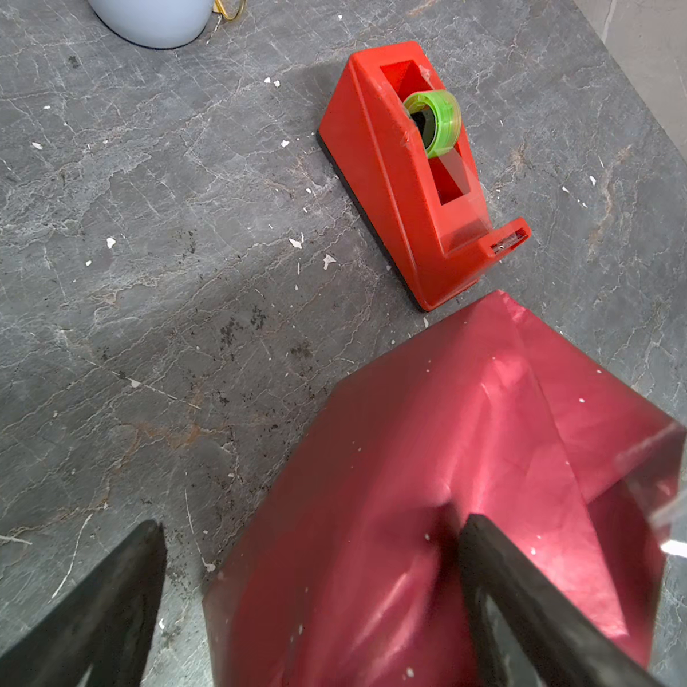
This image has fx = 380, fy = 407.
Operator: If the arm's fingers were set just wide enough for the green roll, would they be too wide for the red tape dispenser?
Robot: no
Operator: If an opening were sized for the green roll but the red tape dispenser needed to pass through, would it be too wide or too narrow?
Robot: too narrow
